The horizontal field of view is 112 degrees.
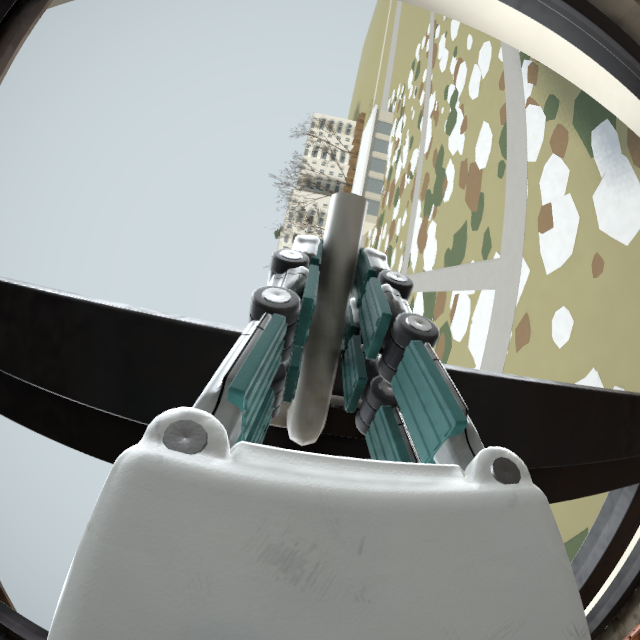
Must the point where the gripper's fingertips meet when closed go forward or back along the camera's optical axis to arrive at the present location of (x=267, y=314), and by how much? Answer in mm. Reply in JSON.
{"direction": "back", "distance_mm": 60}

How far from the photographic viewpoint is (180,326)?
19.3 cm

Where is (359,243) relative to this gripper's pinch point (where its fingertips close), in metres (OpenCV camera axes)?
(0.013, -0.029, 0.002)

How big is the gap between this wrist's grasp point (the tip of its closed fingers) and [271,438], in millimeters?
106

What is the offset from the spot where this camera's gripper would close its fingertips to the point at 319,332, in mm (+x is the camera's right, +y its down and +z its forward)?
(-5, 13, -2)

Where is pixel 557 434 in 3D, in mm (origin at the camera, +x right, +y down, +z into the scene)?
(209, 101, 223)

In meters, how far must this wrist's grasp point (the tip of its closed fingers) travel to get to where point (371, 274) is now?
0.026

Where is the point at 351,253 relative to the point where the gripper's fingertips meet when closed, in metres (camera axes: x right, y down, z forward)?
(0.009, -0.023, -0.002)

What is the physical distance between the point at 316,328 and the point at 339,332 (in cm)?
1.1

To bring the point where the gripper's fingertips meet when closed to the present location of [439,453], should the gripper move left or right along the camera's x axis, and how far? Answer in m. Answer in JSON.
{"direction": "right", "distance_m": 0.024}

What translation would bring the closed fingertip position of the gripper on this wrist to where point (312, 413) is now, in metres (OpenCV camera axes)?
(-0.009, 0.050, -0.001)

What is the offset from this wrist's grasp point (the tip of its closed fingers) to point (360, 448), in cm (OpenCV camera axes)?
(2.2, 9.3, 5.9)

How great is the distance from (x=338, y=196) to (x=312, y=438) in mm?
117

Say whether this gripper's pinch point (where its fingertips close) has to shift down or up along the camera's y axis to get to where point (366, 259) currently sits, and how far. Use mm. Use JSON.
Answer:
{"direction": "up", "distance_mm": 19}

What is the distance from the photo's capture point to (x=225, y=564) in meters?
0.032

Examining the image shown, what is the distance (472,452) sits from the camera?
66 mm

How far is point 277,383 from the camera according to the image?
0.348ft

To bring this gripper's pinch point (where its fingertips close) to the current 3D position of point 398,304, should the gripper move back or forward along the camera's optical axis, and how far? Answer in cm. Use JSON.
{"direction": "back", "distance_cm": 3.7}

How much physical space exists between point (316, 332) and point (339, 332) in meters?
0.011

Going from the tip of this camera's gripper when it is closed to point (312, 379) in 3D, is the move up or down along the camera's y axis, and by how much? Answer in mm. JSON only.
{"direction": "down", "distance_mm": 34}
